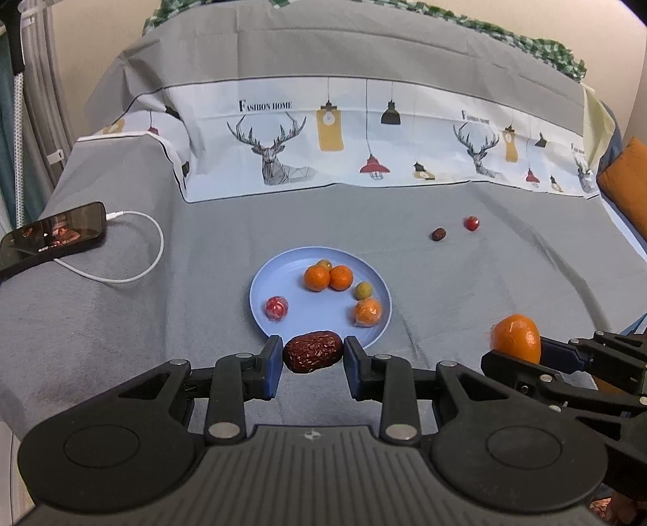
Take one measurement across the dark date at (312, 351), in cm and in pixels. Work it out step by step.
True size ≈ 1.9 cm
Edges: (308, 333), (317, 369)
Size in pixels = √((317 - 308)² + (369 - 333)²) = 37 px
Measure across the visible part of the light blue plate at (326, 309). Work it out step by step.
True size ≈ 20.1 cm
Edges: (250, 292), (391, 300)
Size in pixels = √((391 - 250)² + (300 - 292)²) = 141 px
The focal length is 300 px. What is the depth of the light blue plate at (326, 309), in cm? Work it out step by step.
Distance from the camera = focal length × true size / size in pixels = 300 × 20.1 / 141 = 42.8 cm
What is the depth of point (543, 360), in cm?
14.8
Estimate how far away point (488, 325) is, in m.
0.42
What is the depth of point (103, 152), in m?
0.39
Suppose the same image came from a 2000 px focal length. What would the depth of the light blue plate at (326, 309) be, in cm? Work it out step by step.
Distance from the camera = focal length × true size / size in pixels = 2000 × 20.1 / 141 = 285.1 cm
